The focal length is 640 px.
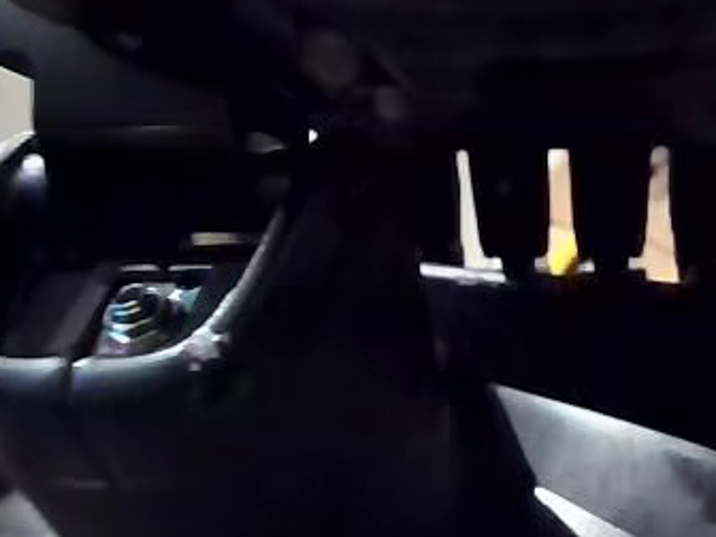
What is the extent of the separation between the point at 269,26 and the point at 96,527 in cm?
6.1

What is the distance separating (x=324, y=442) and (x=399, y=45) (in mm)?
46

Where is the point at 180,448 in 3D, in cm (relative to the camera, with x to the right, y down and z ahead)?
(-1.8, 1.9, 7.6)

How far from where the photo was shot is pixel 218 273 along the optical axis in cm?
7.8

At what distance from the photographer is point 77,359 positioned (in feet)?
0.26

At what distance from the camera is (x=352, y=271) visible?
0.256 ft

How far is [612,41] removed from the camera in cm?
6.1

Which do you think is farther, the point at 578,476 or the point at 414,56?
the point at 578,476

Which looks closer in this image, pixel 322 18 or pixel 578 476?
pixel 322 18

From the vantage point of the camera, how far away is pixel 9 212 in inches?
3.51

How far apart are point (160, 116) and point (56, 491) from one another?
4.4 cm

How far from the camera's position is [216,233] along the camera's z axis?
0.262 feet

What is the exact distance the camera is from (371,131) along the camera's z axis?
7.8 centimetres

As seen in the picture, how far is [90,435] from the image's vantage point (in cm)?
7.6

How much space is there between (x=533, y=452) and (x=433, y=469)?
16 mm

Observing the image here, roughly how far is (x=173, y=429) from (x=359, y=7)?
0.05 m

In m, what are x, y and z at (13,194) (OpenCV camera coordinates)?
(-0.041, -0.009, 0.089)

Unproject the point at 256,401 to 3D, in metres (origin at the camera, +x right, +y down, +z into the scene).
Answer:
(-0.010, 0.014, 0.074)

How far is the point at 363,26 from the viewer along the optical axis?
0.07 metres

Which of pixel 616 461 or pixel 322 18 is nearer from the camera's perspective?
pixel 322 18
